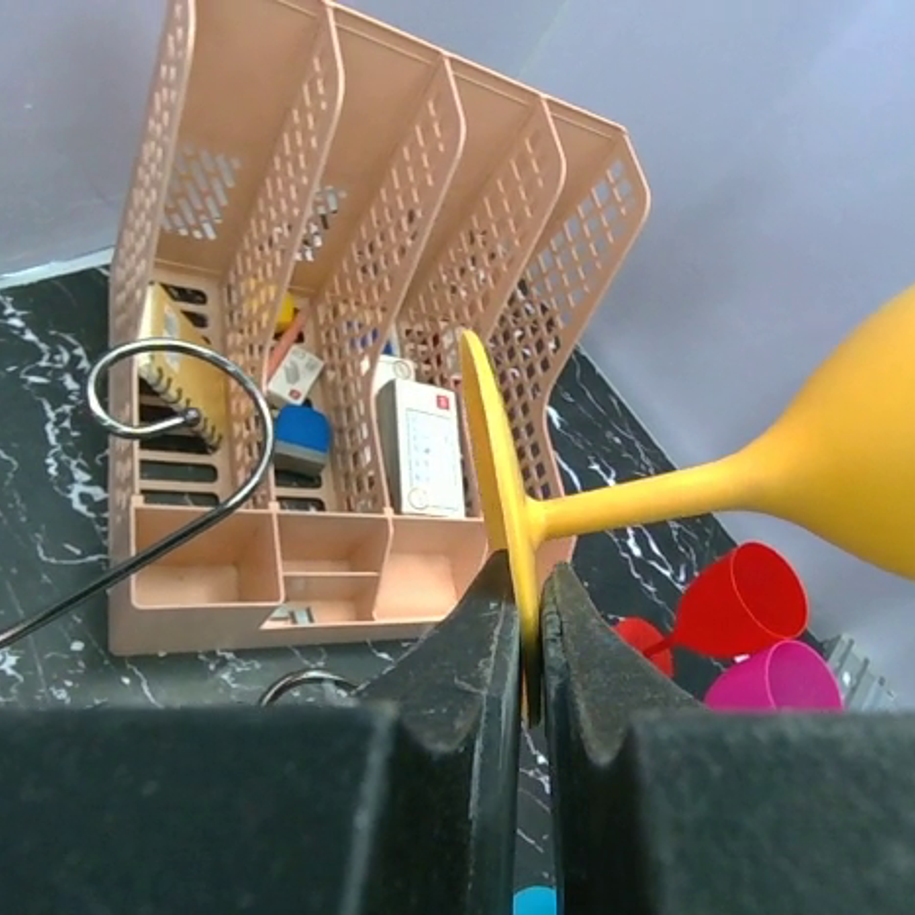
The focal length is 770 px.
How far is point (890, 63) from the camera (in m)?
0.662
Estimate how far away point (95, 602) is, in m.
0.487
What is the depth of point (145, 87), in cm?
53.1
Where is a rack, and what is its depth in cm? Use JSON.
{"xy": [471, 240], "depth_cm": 63.1}
